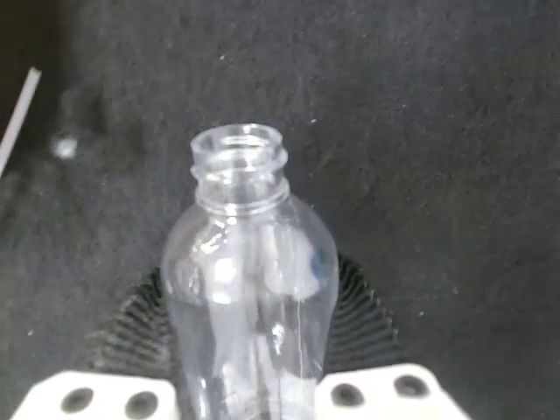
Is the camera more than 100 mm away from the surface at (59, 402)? No
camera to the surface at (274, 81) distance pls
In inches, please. Approx. 5.4 in
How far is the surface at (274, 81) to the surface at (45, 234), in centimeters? Approx. 10.1 cm
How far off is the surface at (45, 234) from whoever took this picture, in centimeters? Approx. 14.7 cm
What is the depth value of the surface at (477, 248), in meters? Approx. 0.150 m
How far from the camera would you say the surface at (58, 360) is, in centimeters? Approx. 15.7 cm
